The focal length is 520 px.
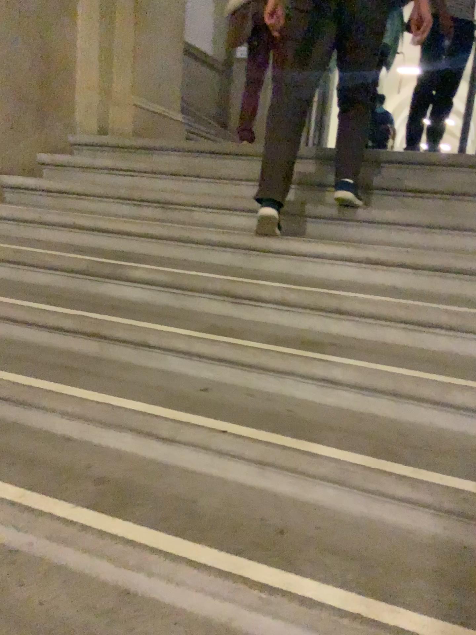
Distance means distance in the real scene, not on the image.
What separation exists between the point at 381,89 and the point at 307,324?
96.3 inches

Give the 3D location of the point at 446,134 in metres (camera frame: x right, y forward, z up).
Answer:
(1.51, 3.77, 1.27)

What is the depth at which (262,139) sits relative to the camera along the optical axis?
2135 mm

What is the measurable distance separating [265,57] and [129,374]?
2713 millimetres

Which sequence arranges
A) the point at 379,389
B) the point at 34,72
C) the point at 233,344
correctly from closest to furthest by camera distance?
the point at 379,389 → the point at 233,344 → the point at 34,72

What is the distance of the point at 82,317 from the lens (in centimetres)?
197

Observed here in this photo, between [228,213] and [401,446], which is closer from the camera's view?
[401,446]

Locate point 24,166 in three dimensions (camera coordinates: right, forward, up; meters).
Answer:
(-1.26, 3.12, 0.86)

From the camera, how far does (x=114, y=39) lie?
357 cm

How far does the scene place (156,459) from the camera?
1523mm

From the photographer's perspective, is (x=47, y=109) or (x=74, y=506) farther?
(x=47, y=109)

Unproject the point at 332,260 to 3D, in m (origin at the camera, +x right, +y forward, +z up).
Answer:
(0.39, 2.17, 0.21)

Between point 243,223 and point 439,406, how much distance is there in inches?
51.1

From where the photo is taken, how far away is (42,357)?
1846mm

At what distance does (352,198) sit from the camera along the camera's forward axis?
2357 mm

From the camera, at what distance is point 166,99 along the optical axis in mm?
4160

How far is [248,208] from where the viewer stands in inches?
102

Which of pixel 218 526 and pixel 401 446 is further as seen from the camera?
pixel 401 446

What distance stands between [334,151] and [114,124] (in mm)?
1842

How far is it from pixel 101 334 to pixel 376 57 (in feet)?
5.39

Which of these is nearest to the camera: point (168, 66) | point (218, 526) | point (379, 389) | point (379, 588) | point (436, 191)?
point (379, 588)

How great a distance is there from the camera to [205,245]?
2.36m

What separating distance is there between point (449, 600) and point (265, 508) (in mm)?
454
